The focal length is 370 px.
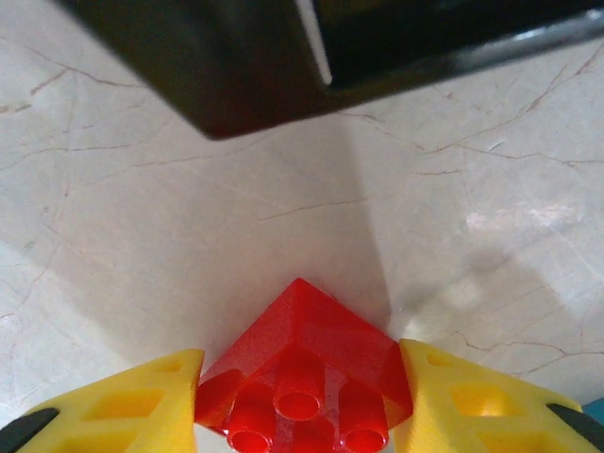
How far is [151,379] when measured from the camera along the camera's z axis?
0.07 metres

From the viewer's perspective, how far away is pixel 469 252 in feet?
0.26

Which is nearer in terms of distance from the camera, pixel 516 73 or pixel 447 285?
pixel 516 73

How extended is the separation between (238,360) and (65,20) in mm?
73

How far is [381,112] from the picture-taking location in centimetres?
6.9

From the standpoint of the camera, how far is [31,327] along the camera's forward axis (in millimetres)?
103

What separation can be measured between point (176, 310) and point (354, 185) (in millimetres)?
55

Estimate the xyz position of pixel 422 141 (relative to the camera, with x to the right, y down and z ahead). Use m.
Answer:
(0.024, -0.016, 0.070)

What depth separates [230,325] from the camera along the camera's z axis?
0.313ft

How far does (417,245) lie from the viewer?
8.1cm

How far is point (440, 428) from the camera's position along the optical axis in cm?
5.9

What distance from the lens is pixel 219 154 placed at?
0.246ft

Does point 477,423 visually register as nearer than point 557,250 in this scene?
Yes

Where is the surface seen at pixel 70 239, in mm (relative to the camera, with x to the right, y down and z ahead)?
(-54, 3, 88)

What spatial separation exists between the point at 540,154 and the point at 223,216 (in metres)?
0.06

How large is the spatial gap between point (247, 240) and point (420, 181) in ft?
0.13
